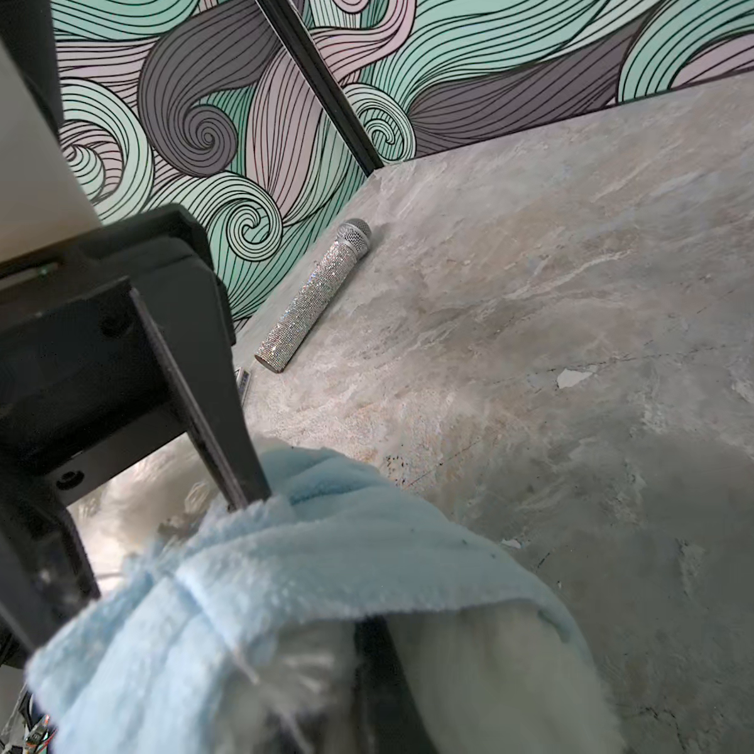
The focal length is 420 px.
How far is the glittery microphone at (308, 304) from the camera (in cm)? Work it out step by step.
True span ~ 22.6 cm
Edges: (267, 368), (364, 222)
Span in pixels = sqrt((364 - 267)**2 + (368 - 222)**2) = 175 px
Distance = focal length * true span / span in pixels = 420 * 22.6 / 175 = 54.2 cm
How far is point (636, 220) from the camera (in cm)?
33.1
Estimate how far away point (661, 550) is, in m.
0.201
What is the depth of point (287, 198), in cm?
77.8
